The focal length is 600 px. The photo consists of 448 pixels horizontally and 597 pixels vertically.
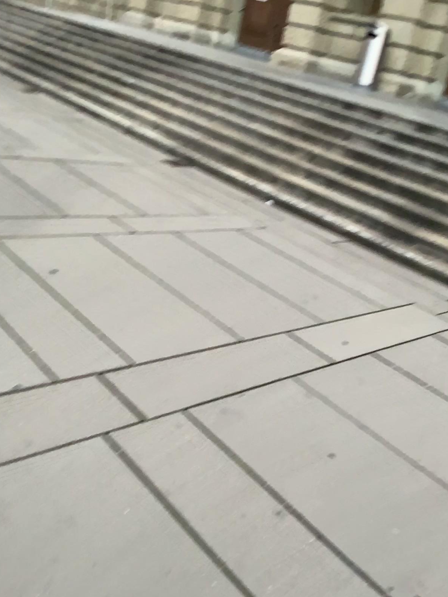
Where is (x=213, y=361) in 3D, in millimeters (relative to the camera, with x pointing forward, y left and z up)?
(3172, 53, -335)

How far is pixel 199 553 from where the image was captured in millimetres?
1945

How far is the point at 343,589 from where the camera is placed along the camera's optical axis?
1.93 metres

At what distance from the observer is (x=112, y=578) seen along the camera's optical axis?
1.79m

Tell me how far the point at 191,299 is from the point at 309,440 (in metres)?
1.49

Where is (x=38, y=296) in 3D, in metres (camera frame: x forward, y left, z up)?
(3.44, 1.05, 0.01)

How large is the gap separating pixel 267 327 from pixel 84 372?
1326 mm

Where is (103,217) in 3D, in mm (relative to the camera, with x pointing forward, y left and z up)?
(4974, 991, 667)

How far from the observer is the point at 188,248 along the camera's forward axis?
4763mm

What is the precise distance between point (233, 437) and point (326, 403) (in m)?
0.65

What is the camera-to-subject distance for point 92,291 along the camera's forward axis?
12.0ft

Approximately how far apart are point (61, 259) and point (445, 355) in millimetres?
2625

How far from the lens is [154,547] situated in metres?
1.93

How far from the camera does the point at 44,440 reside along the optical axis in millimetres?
2298

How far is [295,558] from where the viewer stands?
2012 millimetres

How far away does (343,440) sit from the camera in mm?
2738

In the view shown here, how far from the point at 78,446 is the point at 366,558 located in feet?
3.72
